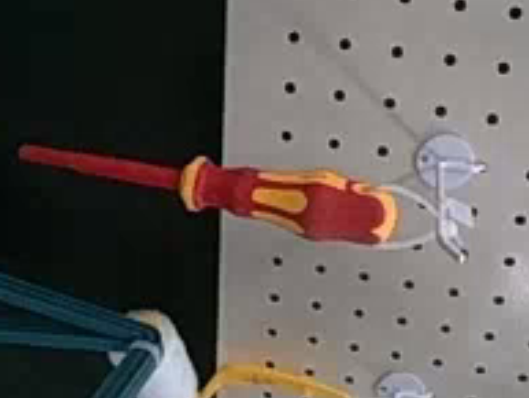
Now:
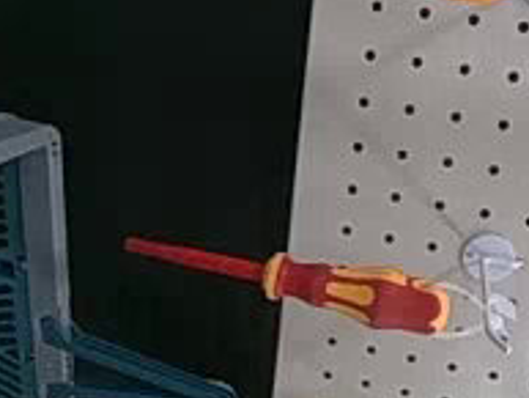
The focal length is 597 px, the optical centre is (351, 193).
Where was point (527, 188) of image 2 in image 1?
[488, 79]
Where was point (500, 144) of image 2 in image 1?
[456, 28]
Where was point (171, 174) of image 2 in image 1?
[85, 78]
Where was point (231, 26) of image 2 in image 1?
out of view
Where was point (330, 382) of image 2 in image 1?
[278, 306]
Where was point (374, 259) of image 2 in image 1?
[318, 168]
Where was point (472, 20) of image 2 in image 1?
out of view
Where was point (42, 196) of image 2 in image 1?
out of view
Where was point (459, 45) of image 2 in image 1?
out of view
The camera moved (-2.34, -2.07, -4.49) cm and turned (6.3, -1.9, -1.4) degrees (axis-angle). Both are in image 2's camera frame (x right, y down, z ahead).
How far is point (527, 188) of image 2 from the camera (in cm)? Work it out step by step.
Match in image 1: (488, 79)
Lens distortion: small
Without the rotation = (488, 79) rotated by (-6.3, 1.9, 1.4) degrees = (509, 149)
Disparity in y = 149 - 188 = -39 px
Pixels from centre = 149 - 193 = -44 px
Depth = (focal length × move down - pixels from centre × move ahead) / disparity = (597 × (-2.07) - (-44) × (-4.49)) / (-39) = (-1235.79 - 197.56) / (-39) = -1433.35 / (-39) = 36.8 cm
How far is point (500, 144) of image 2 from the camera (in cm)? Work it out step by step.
Match in image 1: (456, 28)
Lens distortion: small
Without the rotation = (456, 28) rotated by (-6.3, 1.9, 1.4) degrees = (477, 99)
Disparity in y = 99 - 144 = -45 px
Pixels from centre = 99 - 193 = -94 px
Depth = (focal length × move down - pixels from centre × move ahead) / disparity = (597 × (-2.07) - (-94) × (-4.49)) / (-45) = (-1235.79 - 422.06) / (-45) = -1657.85 / (-45) = 36.8 cm
